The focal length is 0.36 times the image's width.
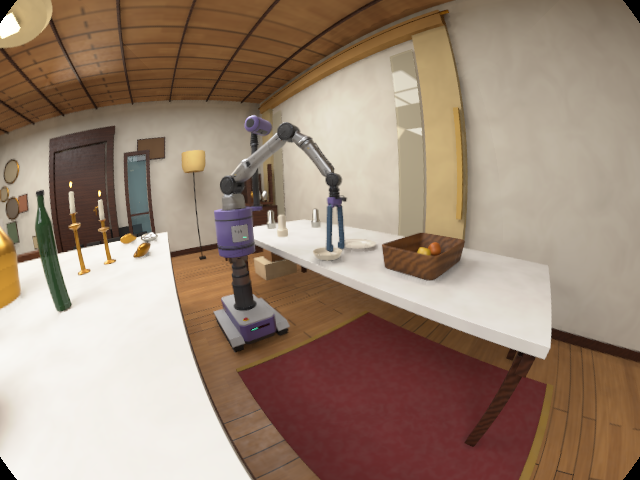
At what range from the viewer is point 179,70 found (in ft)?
8.027

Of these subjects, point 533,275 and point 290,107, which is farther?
point 290,107

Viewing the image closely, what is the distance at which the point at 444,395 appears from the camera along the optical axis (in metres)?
1.035

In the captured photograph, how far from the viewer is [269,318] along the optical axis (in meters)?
1.674

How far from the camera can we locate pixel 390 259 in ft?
3.862

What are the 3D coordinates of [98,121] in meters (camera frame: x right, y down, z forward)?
(-4.207, -2.250, 2.562)

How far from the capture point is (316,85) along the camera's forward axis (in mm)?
3043

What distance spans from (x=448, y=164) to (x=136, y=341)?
2329 mm

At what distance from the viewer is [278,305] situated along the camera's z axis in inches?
91.18

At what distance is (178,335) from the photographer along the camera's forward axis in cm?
50.9

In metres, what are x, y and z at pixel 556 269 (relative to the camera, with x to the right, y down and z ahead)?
(1.901, 0.237, 1.170)

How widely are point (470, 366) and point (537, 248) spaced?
108.7 centimetres

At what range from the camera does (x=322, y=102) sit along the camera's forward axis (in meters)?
3.021

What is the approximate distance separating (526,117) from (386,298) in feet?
6.081

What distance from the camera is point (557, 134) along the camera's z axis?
3.210 feet

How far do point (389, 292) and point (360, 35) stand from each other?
10.178ft

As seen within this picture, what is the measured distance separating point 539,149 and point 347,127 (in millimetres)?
2239

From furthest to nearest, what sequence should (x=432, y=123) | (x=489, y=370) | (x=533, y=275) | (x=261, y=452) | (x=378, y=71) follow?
(x=378, y=71) → (x=432, y=123) → (x=489, y=370) → (x=533, y=275) → (x=261, y=452)

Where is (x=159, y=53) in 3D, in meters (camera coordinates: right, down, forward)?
(-2.120, -2.464, 1.839)

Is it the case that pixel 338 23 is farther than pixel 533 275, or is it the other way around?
pixel 338 23

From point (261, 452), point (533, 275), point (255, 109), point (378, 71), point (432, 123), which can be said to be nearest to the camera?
point (261, 452)

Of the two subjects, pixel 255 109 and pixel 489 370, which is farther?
pixel 255 109

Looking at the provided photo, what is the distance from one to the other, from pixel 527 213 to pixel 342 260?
1.576 metres
